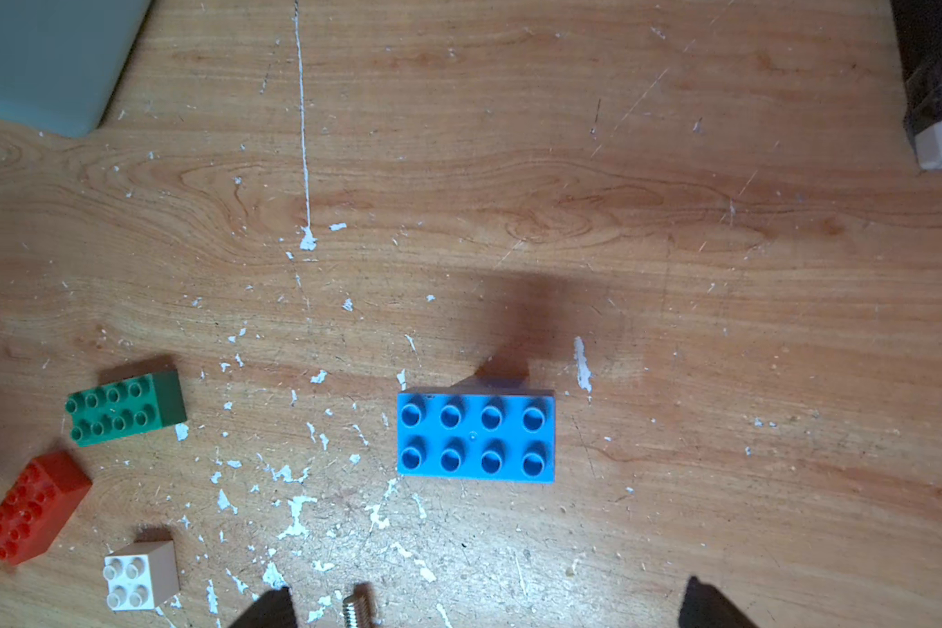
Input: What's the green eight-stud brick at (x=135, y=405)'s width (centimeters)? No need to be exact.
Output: Best guess: 3 centimeters.
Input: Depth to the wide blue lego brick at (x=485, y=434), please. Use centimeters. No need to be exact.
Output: I'd say 18 centimeters.
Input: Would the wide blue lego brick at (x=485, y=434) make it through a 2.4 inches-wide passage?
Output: yep
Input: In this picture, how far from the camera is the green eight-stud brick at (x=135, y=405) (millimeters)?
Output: The green eight-stud brick at (x=135, y=405) sits about 280 millimeters away.
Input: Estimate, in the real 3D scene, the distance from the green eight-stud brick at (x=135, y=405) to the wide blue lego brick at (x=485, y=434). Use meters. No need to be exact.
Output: Just about 0.23 meters.
